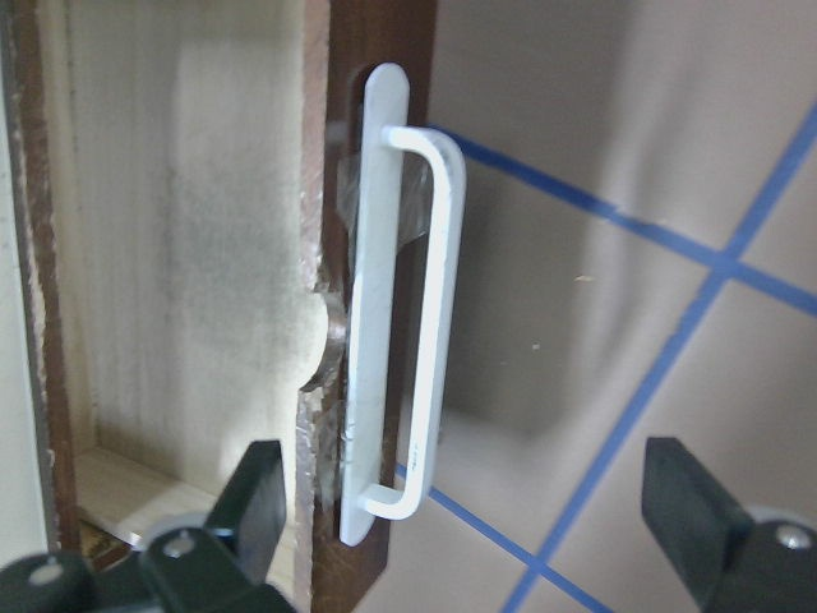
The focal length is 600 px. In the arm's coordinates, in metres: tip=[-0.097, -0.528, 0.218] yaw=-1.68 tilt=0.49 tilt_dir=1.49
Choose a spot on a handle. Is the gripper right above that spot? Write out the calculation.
Handle: pixel (367, 498)
Going straight down, the gripper lands at: (623, 297)
Gap right in the image ≈ -0.076 m
Gap up in the image ≈ -0.068 m
Image right, in the arm's axes = (cos(yaw), sin(yaw)) = (cos(-1.68), sin(-1.68)) = (-0.109, -0.994)
Image up, in the arm's axes = (-sin(yaw), cos(yaw)) = (0.994, -0.109)
Move = gap right × image right + gap up × image up = -0.076 × (-0.109, -0.994) + (-0.068) × (0.994, -0.109) = (-0.059, 0.083) m
New position = tip + move = (-0.097, -0.528) + (-0.059, 0.083) = (-0.156, -0.445) m
Length of the move = √((-0.059)² + 0.083²) = 0.102 m
Lined up (within 0.02 m)? 0.102 ≥ 0.02, so no
